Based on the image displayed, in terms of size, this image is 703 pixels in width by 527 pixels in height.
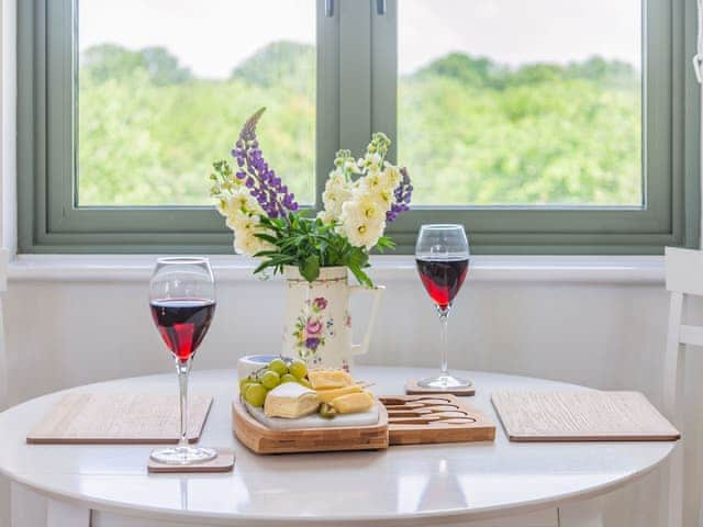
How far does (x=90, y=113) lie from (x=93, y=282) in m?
0.43

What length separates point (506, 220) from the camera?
7.50ft

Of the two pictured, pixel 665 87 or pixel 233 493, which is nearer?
pixel 233 493

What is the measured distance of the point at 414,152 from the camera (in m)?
2.31

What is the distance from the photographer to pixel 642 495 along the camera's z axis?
2.15m

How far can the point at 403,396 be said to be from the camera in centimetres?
146

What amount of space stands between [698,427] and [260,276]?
39.0 inches

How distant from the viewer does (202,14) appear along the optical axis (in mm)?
2322

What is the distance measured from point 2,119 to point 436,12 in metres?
1.00

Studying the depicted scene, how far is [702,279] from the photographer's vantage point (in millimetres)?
1791

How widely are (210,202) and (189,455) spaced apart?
1267 mm

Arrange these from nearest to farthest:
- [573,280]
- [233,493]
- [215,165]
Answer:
[233,493]
[215,165]
[573,280]

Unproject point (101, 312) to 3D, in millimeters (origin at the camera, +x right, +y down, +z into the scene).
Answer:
(-552, 108, 2209)

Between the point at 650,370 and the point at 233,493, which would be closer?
the point at 233,493

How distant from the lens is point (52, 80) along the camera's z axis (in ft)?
7.61

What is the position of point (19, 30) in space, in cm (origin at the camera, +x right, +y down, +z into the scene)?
(-77, -54, 230)

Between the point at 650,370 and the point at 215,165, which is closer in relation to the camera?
the point at 215,165

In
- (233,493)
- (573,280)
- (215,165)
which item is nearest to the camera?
(233,493)

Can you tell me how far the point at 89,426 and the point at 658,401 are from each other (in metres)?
1.33

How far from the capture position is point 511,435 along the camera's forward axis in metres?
1.27

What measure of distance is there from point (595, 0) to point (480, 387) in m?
1.11

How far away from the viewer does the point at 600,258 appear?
2262mm

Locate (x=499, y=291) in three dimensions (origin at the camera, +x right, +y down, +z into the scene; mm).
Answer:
(321, 61, 2170)
